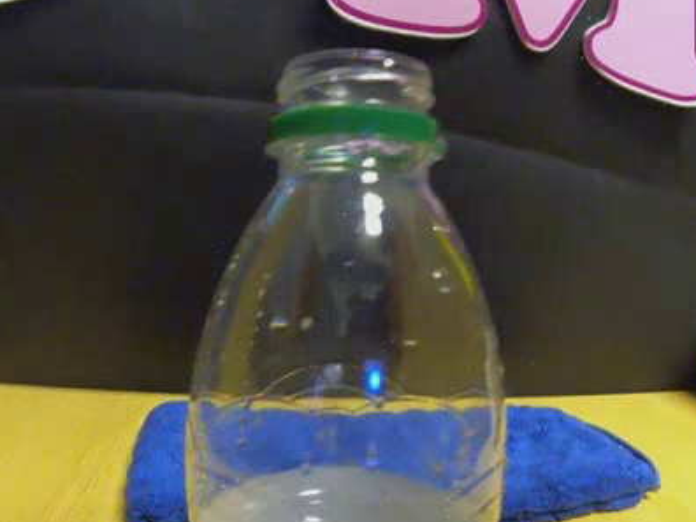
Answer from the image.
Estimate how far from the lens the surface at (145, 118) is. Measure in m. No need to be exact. 0.33 metres.
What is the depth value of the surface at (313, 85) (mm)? 96 millimetres.
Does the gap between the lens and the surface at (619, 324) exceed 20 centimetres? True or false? True.
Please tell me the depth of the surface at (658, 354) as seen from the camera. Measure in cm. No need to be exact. 50 centimetres.
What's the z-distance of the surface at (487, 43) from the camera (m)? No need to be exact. 0.36 metres.
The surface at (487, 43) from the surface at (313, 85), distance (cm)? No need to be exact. 32 centimetres.
